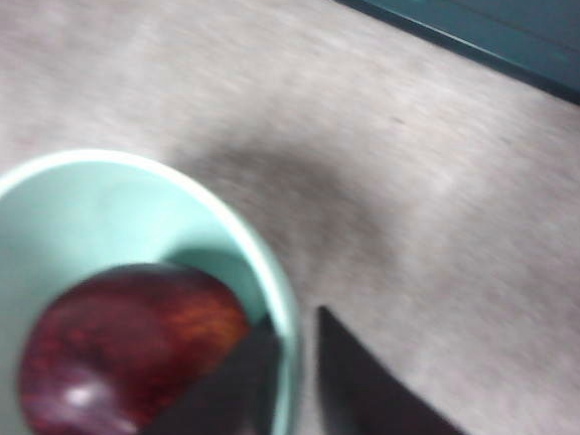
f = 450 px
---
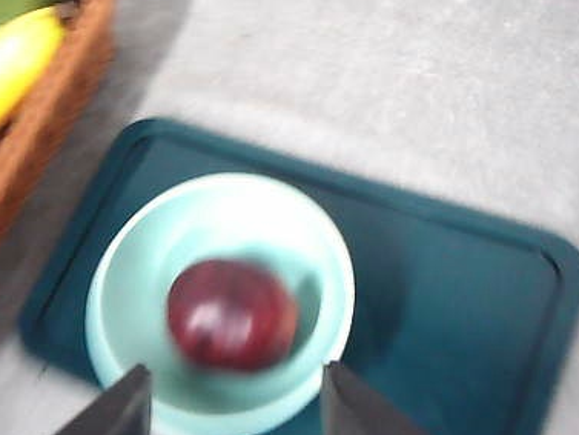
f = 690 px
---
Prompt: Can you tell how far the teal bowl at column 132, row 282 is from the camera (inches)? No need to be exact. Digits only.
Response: 13

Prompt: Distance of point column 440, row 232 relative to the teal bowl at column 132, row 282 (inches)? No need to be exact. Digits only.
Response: 6

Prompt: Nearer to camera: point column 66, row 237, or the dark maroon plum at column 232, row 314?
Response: dark maroon plum at column 232, row 314

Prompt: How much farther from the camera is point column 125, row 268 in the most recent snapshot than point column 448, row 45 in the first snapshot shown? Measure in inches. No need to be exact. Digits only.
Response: 7

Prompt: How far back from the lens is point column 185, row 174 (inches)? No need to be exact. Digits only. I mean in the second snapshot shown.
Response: 16

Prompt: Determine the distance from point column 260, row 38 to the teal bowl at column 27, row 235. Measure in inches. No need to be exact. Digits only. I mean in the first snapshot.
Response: 4

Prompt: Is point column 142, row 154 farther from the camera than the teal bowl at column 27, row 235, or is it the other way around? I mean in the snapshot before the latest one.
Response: point column 142, row 154

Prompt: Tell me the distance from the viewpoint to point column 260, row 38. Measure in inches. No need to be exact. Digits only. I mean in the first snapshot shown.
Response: 7

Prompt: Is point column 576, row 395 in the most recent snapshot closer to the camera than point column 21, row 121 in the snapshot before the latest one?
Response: Nope.

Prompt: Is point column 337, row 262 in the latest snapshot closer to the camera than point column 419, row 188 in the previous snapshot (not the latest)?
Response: Nope.

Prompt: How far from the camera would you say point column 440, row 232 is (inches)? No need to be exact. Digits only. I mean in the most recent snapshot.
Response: 14

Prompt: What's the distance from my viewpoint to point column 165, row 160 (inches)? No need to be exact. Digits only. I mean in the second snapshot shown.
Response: 16

